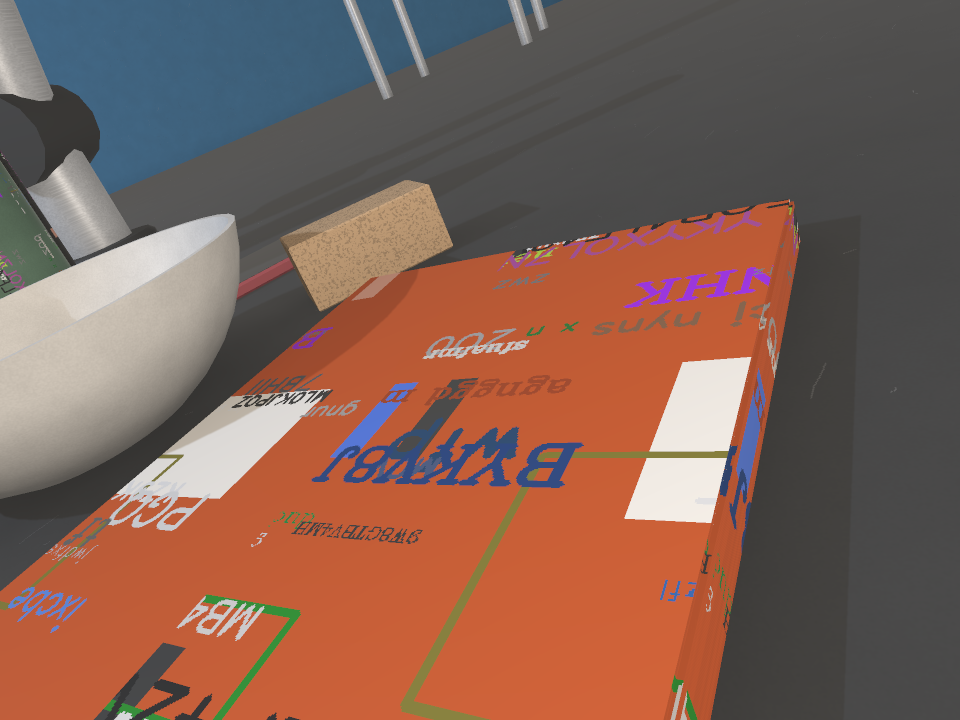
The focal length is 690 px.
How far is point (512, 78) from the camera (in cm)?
101.8
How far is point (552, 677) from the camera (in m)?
0.094
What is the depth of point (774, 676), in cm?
9.9
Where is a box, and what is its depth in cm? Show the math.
Pixel: (367, 242)
Edges: (298, 275), (437, 207)
Span in the image = √((437 − 298)² + (275 − 207)²) = 155 px
Physical span ≈ 7.6 cm
Distance from the camera = focal length × physical span / span in the image = 690 × 7.6 / 155 = 33.8 cm
